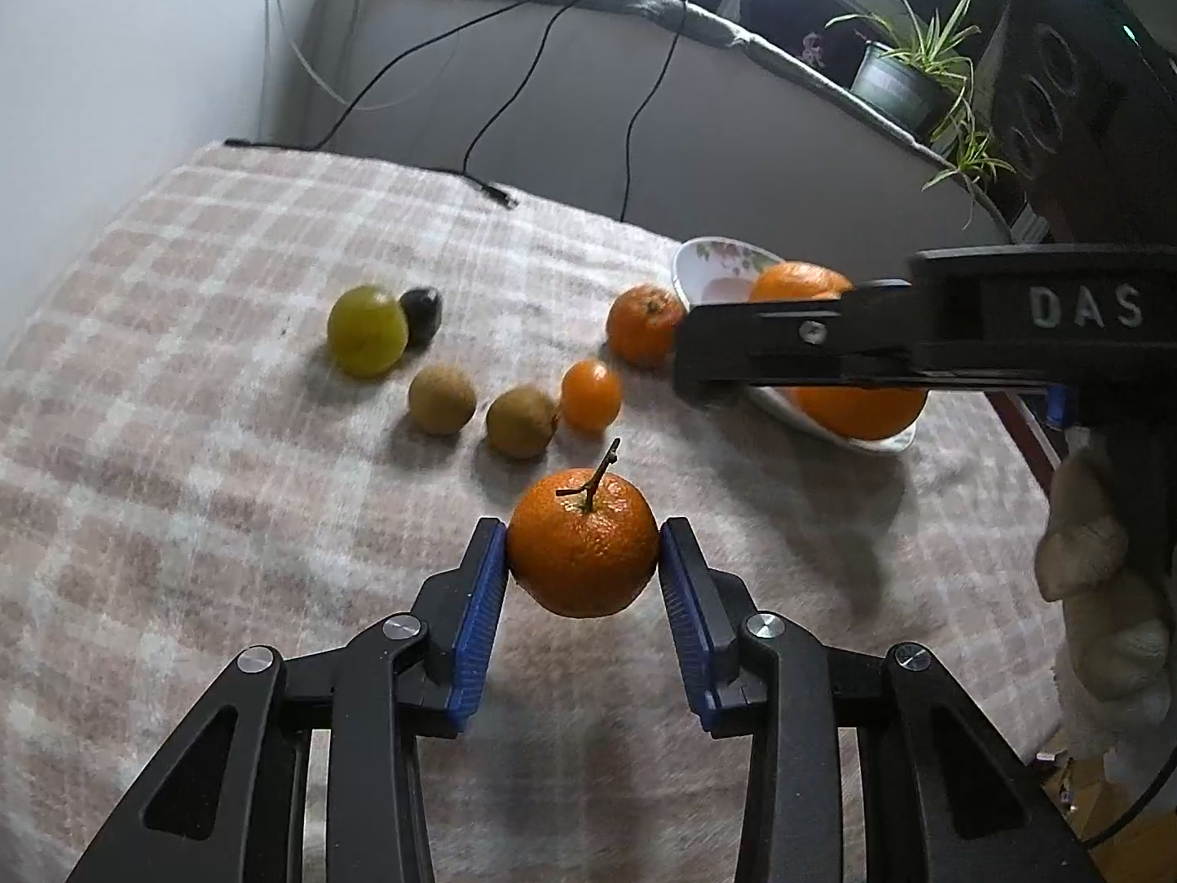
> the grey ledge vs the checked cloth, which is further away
The grey ledge
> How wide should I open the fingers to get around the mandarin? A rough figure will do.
0.04 metres
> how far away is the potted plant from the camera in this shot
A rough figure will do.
0.51 metres
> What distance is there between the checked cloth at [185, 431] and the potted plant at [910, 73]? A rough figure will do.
0.88 metres
